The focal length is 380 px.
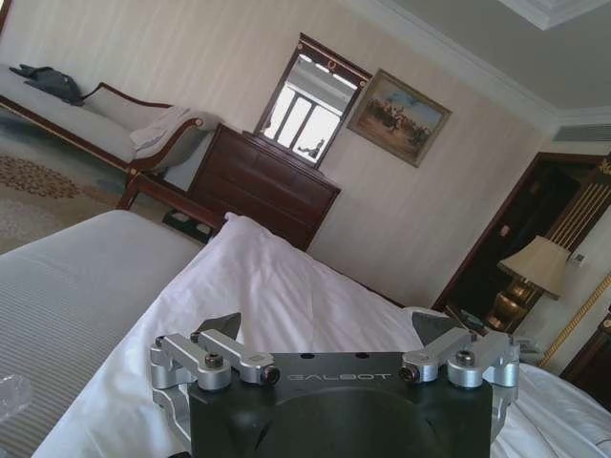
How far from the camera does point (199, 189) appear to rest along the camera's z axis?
322.8cm

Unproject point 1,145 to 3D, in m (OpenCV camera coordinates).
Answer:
(-2.143, -0.620, 2.610)

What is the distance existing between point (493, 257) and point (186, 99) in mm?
3325

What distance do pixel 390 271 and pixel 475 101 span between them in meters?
1.84

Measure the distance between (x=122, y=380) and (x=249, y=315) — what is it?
0.43 m

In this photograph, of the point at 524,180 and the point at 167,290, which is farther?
the point at 524,180

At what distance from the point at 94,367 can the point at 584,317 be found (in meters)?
2.68

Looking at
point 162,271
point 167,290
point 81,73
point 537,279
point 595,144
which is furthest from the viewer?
point 81,73

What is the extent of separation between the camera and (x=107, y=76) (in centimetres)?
339.1

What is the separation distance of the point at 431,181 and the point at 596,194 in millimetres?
1353

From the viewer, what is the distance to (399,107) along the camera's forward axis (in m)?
3.54

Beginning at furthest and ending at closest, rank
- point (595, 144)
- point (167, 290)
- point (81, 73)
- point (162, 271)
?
point (81, 73)
point (595, 144)
point (162, 271)
point (167, 290)

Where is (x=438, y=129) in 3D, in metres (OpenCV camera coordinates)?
(1.252, -1.006, 3.600)

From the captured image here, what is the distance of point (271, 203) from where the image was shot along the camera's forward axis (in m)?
3.27

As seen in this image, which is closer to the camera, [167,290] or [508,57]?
[167,290]

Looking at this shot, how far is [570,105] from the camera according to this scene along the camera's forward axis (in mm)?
3350

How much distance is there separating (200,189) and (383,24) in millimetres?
2197

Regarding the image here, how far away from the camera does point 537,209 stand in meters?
3.56

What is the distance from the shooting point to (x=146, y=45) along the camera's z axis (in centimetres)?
334.5

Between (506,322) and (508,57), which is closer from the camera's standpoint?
(506,322)

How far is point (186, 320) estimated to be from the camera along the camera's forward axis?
2.838 ft

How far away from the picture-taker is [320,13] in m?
3.33

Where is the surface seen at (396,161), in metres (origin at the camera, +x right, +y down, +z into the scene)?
(0.864, -0.706, 3.669)
